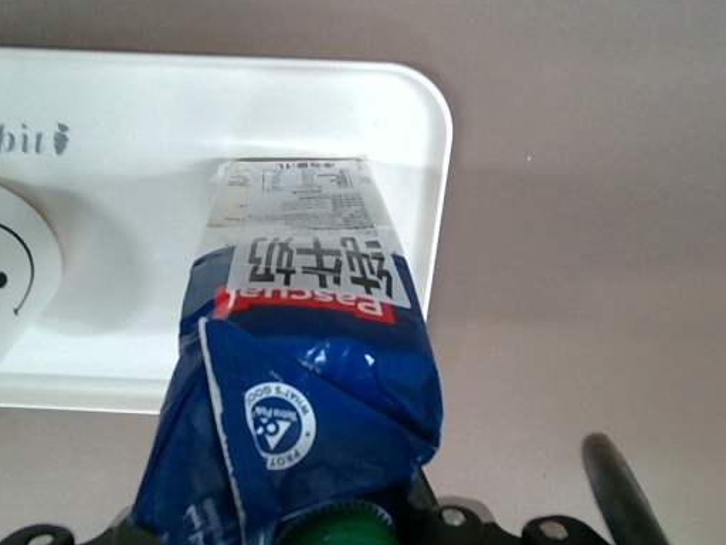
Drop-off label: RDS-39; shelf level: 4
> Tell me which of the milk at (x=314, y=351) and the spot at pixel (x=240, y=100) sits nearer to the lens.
the milk at (x=314, y=351)
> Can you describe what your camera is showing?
A blue and white carton with a green cap is held close to the camera above a white tray, with part of a round white item with a drawn face at the left edge.
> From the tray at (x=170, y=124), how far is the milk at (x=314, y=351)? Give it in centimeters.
19.0 centimeters
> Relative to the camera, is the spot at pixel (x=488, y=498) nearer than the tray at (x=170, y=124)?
no
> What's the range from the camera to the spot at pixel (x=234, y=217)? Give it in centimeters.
19.6 centimeters
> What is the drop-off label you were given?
The drop-off label is RDS-39.
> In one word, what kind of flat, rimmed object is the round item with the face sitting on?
Tray
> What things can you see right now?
Milk carton, white tray, round white item with a face
